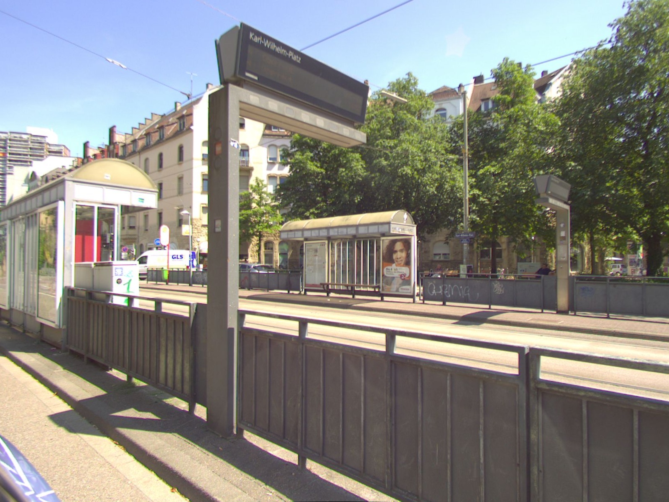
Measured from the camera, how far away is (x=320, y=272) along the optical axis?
1620cm

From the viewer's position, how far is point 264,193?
4181cm

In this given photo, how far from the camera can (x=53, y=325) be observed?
20.8 feet

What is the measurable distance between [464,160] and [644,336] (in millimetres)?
19961

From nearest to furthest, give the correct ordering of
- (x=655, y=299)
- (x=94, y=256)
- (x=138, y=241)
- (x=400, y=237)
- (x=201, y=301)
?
(x=94, y=256) < (x=655, y=299) < (x=400, y=237) < (x=201, y=301) < (x=138, y=241)

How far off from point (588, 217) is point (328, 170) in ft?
58.5

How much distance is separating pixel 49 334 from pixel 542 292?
35.2 ft

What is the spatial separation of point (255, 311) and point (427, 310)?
5.24m

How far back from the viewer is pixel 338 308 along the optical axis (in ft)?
42.9

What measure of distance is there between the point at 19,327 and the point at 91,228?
10.5ft

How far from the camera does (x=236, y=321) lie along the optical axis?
10453 millimetres

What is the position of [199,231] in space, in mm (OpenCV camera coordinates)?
(-14201, -1990, 44259)

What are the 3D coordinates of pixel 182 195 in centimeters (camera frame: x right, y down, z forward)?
(-1650, -586, 4552)

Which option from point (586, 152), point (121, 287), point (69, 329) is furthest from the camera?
point (586, 152)

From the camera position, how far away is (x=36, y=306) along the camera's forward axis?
7451 mm

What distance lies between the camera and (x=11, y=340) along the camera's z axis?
7437mm

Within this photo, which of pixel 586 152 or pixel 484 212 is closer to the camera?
pixel 586 152

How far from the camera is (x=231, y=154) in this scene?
10.6 ft

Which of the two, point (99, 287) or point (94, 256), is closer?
point (99, 287)

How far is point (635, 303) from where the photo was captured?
9.33 meters

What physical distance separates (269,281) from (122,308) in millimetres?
13916

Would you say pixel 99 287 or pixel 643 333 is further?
pixel 643 333

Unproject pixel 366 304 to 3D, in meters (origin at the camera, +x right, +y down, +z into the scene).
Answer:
(0.97, 1.61, 12.80)
